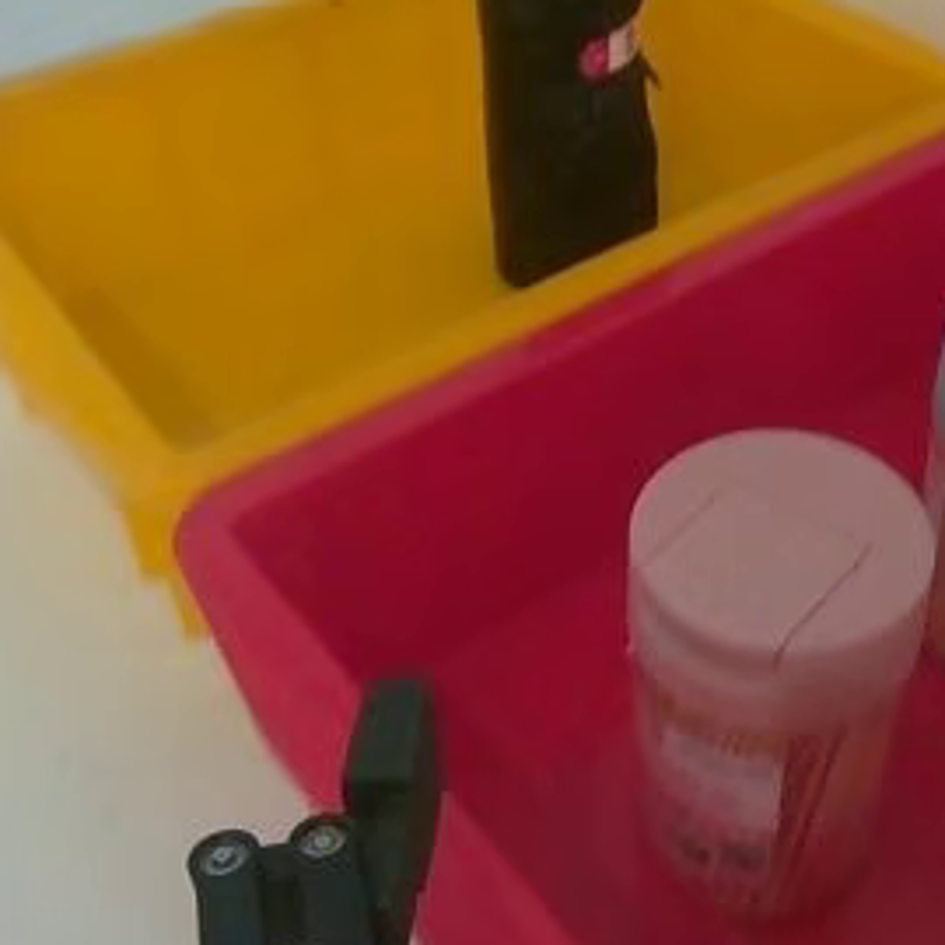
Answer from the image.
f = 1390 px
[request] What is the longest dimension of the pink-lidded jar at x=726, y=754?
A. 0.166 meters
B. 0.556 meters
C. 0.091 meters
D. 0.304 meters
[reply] C. 0.091 meters
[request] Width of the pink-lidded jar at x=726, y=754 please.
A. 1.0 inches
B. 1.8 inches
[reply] B. 1.8 inches
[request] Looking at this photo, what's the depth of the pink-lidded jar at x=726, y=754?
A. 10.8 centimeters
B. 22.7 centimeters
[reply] B. 22.7 centimeters
